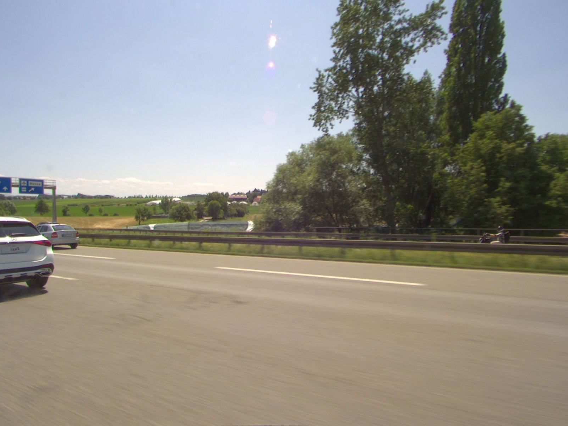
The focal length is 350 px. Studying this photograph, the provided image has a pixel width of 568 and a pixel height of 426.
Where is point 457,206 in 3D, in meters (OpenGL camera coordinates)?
(15.11, 0.53, -31.35)

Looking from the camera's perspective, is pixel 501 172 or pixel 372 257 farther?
pixel 501 172

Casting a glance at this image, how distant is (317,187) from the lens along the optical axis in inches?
1429

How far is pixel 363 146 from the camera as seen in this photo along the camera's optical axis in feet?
149

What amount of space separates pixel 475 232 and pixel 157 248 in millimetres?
25632

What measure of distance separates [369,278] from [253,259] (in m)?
6.01

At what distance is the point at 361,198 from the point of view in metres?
43.2

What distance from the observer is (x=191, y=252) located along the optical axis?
57.7 ft

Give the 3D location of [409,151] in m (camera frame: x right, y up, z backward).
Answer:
(14.28, 6.78, -40.88)

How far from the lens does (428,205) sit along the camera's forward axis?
49347 millimetres

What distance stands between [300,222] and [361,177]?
13.2 meters

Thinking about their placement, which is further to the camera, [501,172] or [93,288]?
[501,172]

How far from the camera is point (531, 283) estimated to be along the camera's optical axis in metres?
9.20

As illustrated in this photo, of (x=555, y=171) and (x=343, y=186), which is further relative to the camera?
(x=343, y=186)

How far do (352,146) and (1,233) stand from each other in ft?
131

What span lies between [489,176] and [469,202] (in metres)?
2.88

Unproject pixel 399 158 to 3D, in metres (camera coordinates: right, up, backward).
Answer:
(12.68, 5.73, -39.31)

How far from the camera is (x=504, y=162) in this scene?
1180 inches

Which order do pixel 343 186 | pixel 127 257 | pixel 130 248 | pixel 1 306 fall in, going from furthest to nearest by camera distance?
pixel 343 186, pixel 130 248, pixel 127 257, pixel 1 306

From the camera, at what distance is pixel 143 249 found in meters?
19.4

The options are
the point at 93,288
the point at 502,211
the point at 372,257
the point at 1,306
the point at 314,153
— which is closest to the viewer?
the point at 1,306

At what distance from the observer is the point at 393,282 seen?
8.99 m

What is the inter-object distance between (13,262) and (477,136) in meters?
34.8
